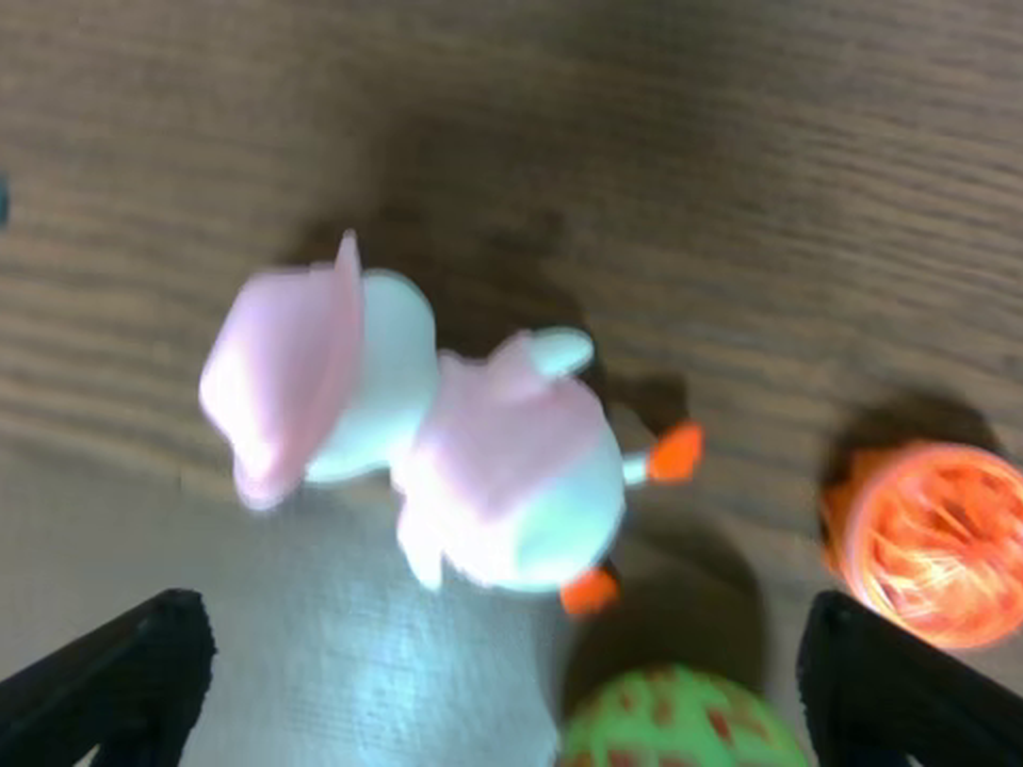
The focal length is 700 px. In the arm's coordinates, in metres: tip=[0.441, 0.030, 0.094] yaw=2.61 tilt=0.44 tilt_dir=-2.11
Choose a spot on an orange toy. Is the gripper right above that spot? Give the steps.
Orange toy: pixel (940, 533)
Spot straight below the gripper: (489, 531)
Offset right in the picture ≈ 0.114 m
Offset up in the picture ≈ -0.005 m
Picture right, in the arm's axes = (cos(yaw), sin(yaw)) = (cos(2.61), sin(2.61)) = (-0.862, 0.507)
Picture up, in the arm's axes = (-sin(yaw), cos(yaw)) = (-0.507, -0.862)
Move = offset right × picture right + offset up × picture up = 0.114 × (-0.862, 0.507) + (-0.005) × (-0.507, -0.862) = (-0.096, 0.062) m
Goal = tip + move = (0.441, 0.030) + (-0.096, 0.062) = (0.345, 0.092) m
Length of the move = √((-0.096)² + 0.062²) = 0.114 m
Lined up (within 0.02 m)? 0.114 ≥ 0.02, so no
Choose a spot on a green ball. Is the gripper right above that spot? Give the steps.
Green ball: pixel (670, 716)
Spot straight below the gripper: (489, 531)
Offset right in the picture ≈ 0.042 m
Offset up in the picture ≈ -0.045 m
Picture right, in the arm's axes = (cos(yaw), sin(yaw)) = (cos(2.61), sin(2.61)) = (-0.862, 0.507)
Picture up, in the arm's axes = (-sin(yaw), cos(yaw)) = (-0.507, -0.862)
Move = offset right × picture right + offset up × picture up = 0.042 × (-0.862, 0.507) + (-0.045) × (-0.507, -0.862) = (-0.013, 0.060) m
Goal = tip + move = (0.441, 0.030) + (-0.013, 0.060) = (0.428, 0.090) m
Length of the move = √((-0.013)² + 0.060²) = 0.061 m
Lined up (within 0.02 m)? 0.061 ≥ 0.02, so no
